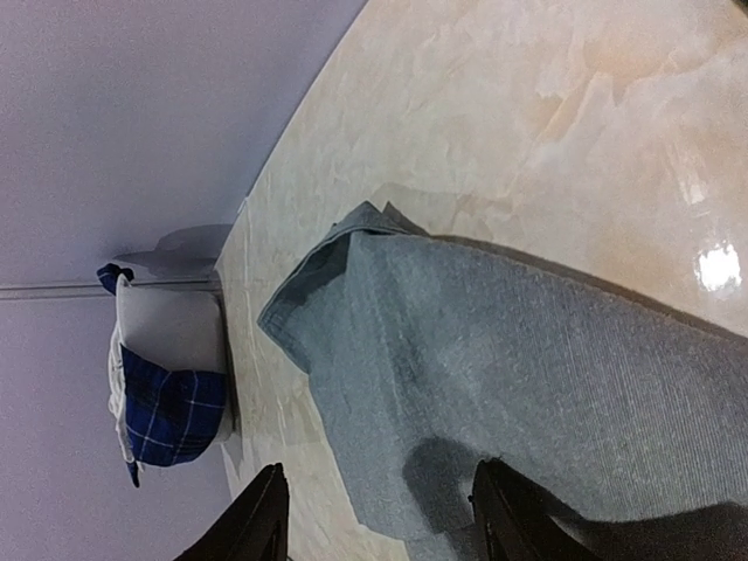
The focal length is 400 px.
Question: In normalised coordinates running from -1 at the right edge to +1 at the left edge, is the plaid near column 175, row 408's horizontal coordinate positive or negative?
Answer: positive

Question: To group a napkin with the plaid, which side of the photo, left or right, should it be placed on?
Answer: left

